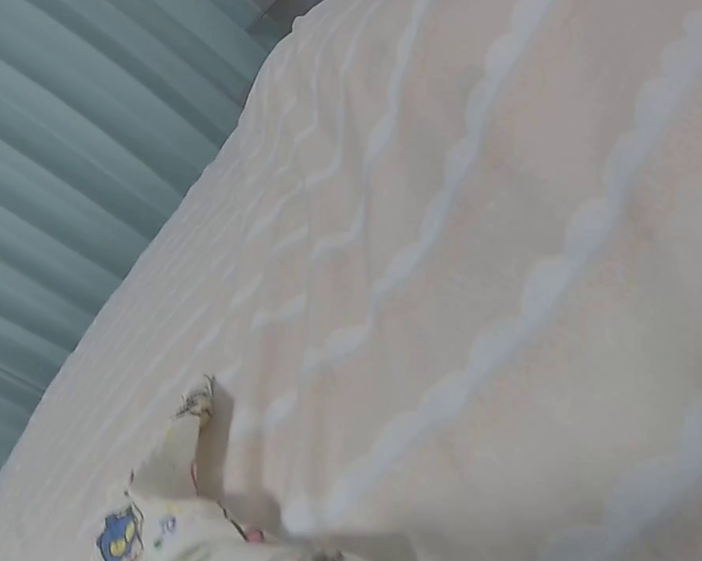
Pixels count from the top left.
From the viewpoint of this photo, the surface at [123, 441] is 35.5 centimetres away.
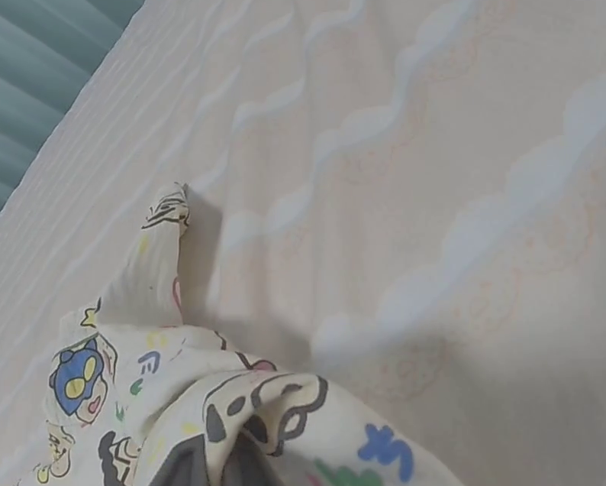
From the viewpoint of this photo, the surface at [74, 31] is 105.3 centimetres away.
